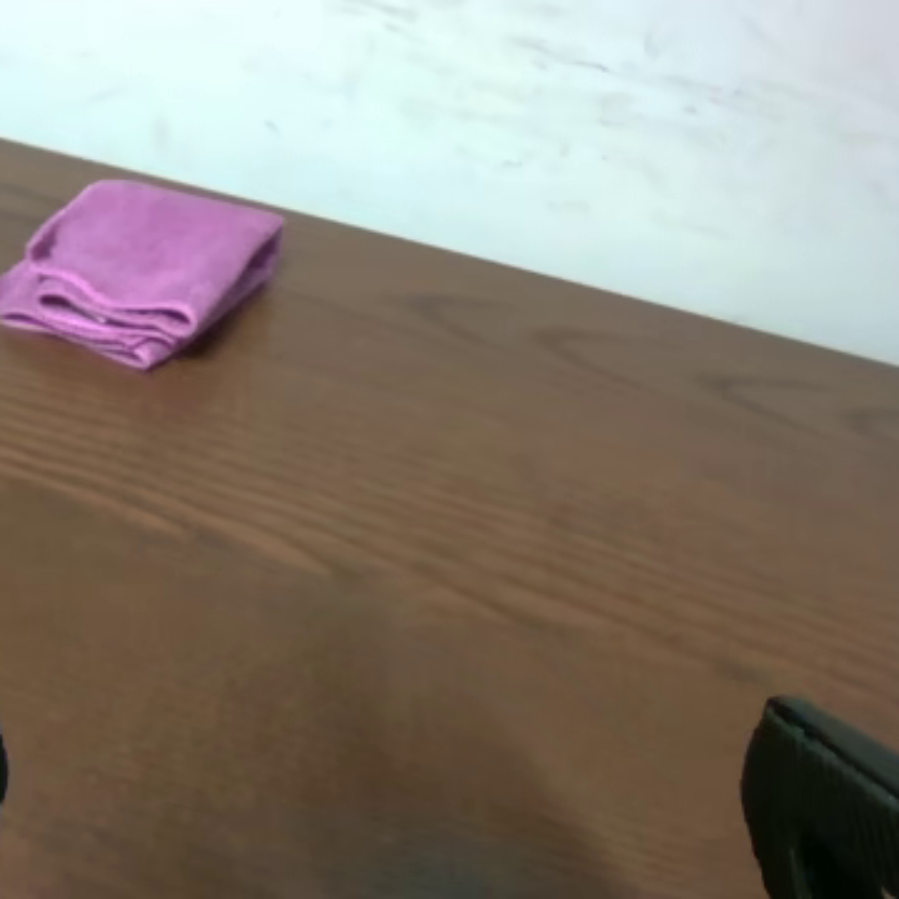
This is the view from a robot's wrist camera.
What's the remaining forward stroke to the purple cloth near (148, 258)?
0.371m.
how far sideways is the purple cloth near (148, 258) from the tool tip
Left by 0.120m.
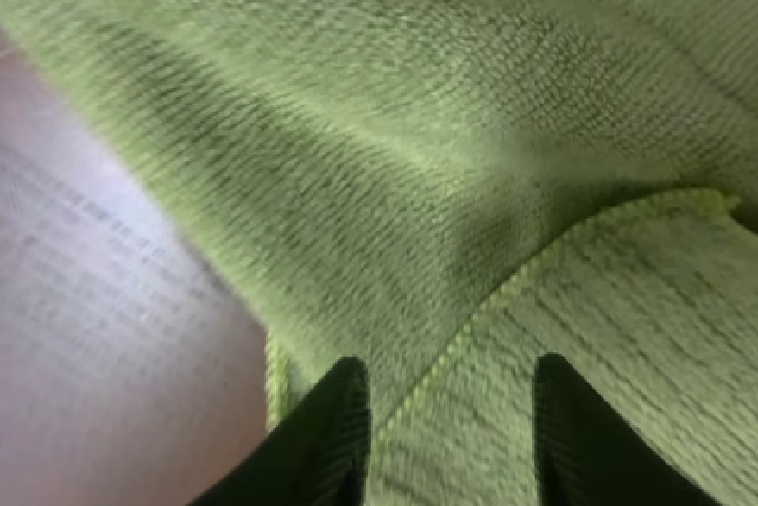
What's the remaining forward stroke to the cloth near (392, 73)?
0.035m.
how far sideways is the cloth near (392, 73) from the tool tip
Left by 0.010m.
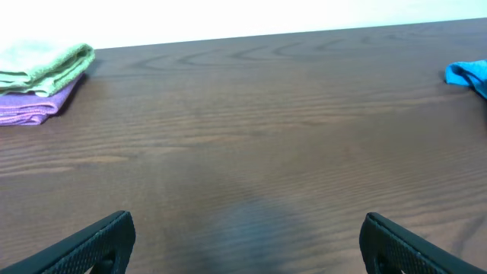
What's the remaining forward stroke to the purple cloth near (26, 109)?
0.252m.
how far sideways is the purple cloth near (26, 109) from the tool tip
Left by 0.305m.
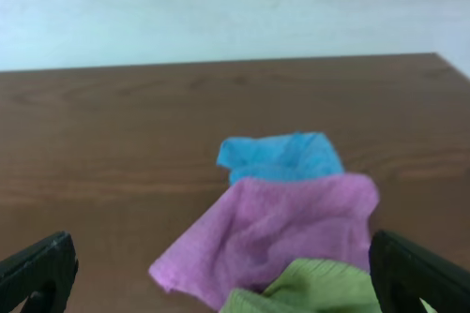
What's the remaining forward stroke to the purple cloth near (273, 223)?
0.176m.
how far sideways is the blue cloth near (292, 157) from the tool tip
Right by 0.100m.
